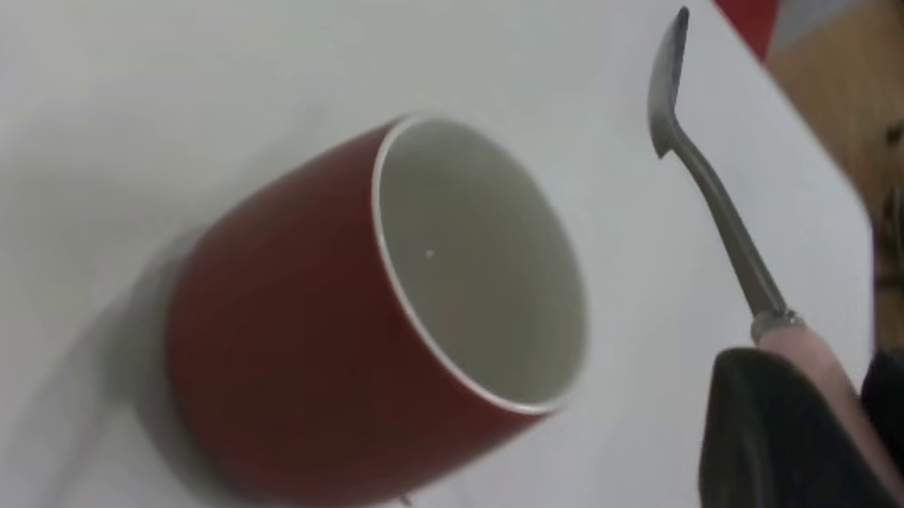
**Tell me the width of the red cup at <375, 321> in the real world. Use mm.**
Approx. 114 mm

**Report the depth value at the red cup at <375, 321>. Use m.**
Approx. 0.226 m

